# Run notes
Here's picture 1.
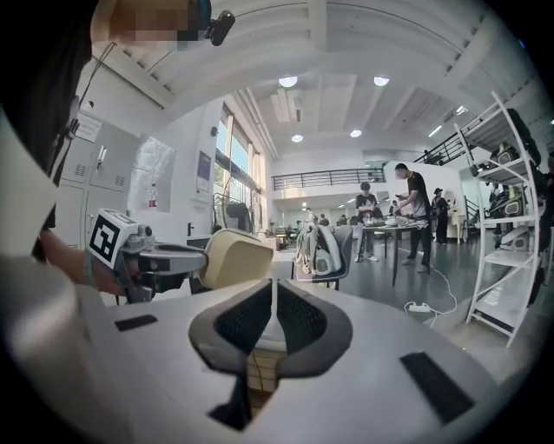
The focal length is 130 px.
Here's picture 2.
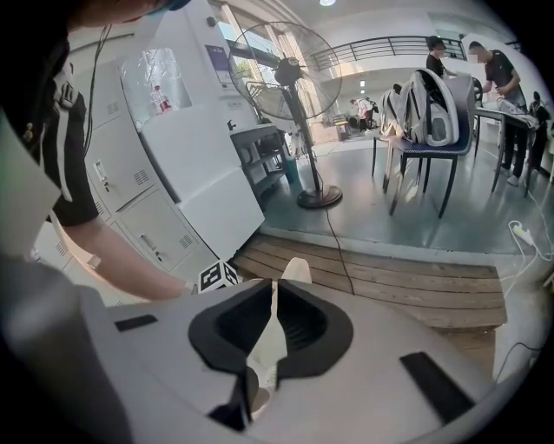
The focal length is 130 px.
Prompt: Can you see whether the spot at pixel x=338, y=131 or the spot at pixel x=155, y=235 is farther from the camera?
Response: The spot at pixel x=338, y=131

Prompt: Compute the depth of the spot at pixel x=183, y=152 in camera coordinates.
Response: 2.0 ft

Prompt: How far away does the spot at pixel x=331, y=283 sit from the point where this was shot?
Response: 2.1 ft

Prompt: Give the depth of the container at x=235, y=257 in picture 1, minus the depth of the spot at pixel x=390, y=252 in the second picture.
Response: -1.2 ft

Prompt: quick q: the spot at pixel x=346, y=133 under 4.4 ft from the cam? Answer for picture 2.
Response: No

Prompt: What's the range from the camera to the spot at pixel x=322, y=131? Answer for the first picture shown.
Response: 15.9 ft

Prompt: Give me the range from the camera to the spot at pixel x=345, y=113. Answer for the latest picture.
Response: 11.1 ft

